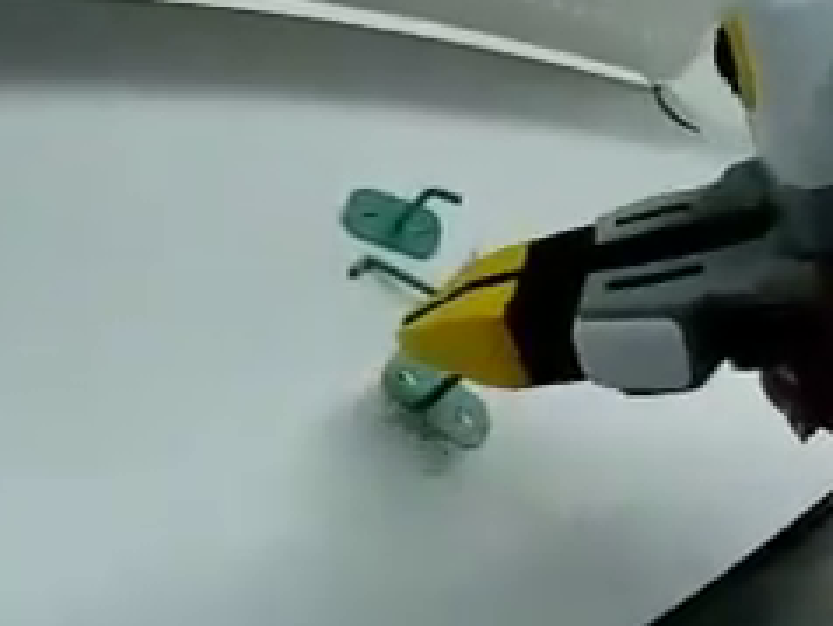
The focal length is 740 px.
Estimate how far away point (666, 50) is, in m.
0.578
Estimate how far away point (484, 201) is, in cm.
37.8
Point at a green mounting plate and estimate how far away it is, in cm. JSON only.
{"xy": [449, 414], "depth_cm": 27.4}
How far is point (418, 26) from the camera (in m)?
0.461
